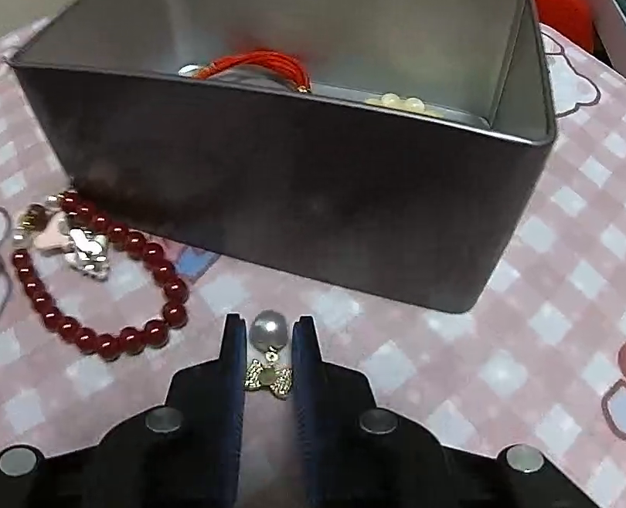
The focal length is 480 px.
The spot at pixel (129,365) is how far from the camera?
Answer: About 13.0 cm
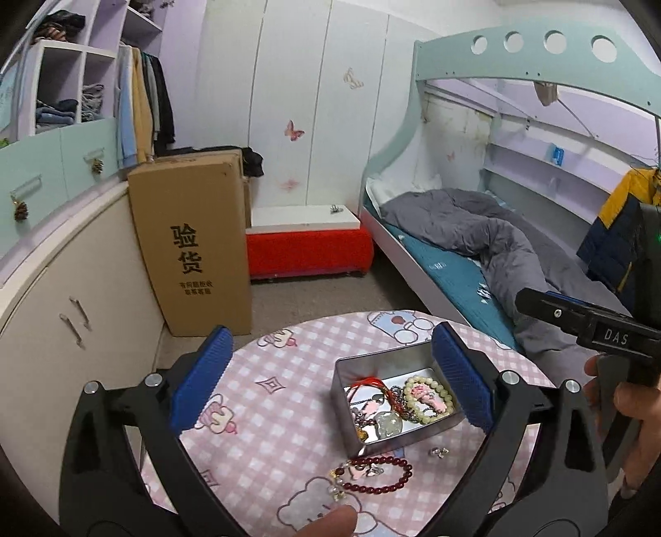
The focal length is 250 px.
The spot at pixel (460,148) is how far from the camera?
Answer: About 175.6 cm
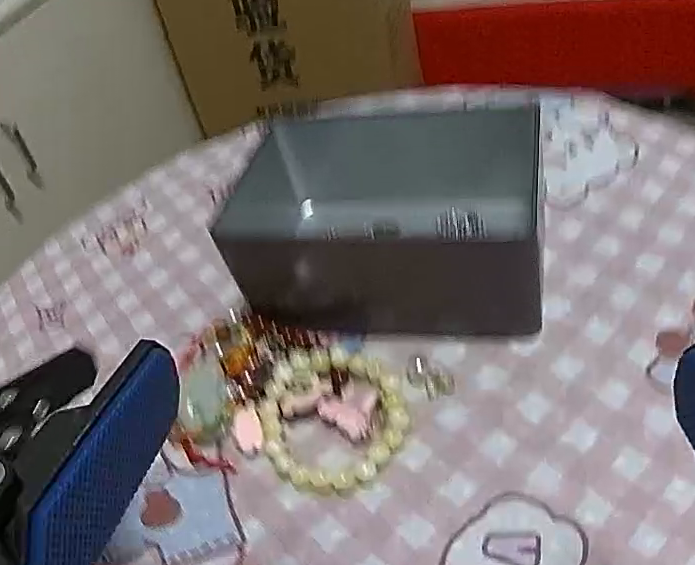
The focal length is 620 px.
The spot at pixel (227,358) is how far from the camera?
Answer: About 30.1 cm
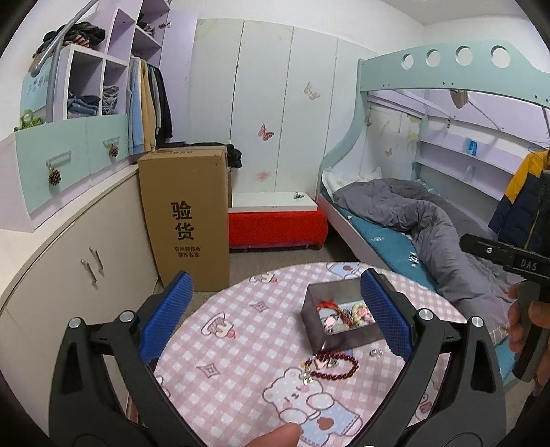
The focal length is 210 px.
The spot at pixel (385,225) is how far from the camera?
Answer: About 123.8 cm
